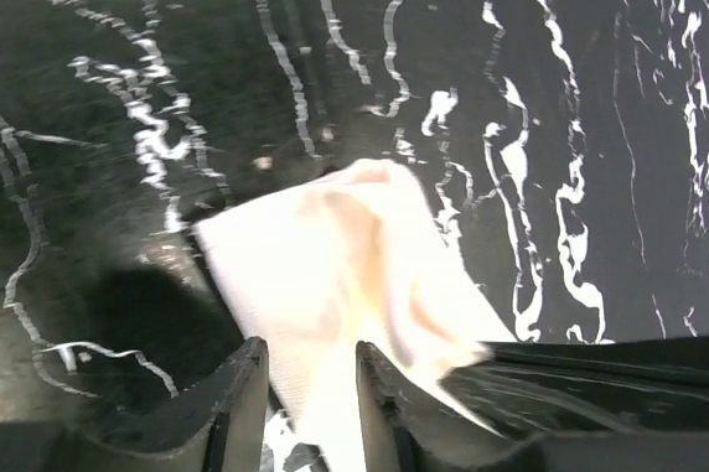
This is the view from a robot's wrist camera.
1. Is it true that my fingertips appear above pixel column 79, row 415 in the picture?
yes
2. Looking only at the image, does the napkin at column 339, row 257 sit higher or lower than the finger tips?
higher
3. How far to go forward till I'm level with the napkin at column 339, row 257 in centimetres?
3.8 centimetres
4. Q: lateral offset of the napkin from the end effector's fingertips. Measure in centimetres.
right by 0.8 centimetres
